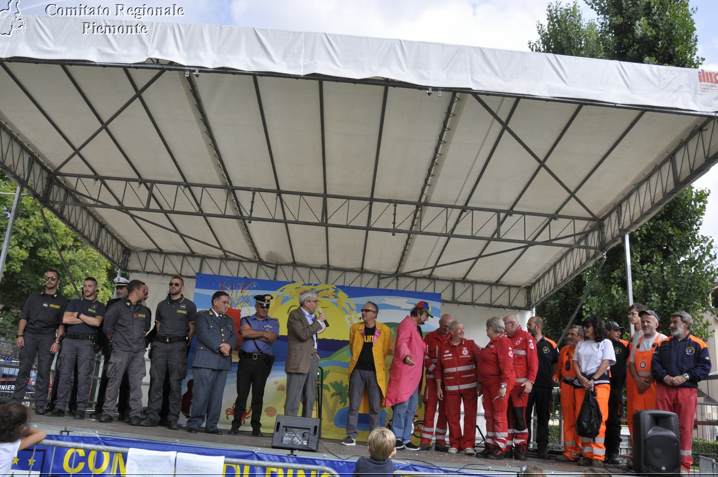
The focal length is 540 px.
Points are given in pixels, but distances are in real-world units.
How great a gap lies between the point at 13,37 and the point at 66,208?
5.87 meters

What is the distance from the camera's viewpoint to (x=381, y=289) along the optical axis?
1041 centimetres

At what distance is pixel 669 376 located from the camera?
19.5 feet

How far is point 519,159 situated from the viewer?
833 centimetres

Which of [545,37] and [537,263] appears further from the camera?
[545,37]

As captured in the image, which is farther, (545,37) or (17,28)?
(545,37)

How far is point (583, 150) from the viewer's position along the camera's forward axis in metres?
7.84

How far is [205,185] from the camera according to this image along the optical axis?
33.1ft

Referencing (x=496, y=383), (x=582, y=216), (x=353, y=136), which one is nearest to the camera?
(x=496, y=383)

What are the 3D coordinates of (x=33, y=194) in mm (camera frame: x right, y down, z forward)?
(-5798, -783, 9759)

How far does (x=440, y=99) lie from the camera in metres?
7.15

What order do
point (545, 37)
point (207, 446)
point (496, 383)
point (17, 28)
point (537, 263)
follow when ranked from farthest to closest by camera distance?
point (545, 37)
point (537, 263)
point (496, 383)
point (17, 28)
point (207, 446)

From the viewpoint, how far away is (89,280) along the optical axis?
7383 mm

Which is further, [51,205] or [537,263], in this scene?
[537,263]

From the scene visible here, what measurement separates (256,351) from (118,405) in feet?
7.49

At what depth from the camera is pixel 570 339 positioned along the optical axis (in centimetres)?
749

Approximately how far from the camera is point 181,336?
7164 mm

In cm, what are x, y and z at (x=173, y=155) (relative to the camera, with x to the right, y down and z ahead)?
(-317, -141, 933)

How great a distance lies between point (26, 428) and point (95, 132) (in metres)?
5.93

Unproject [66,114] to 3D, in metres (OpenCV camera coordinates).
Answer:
(-4.50, -1.91, 8.42)

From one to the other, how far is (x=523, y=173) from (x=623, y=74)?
3024mm

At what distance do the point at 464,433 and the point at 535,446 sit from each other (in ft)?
13.3

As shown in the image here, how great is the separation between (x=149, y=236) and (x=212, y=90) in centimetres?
669
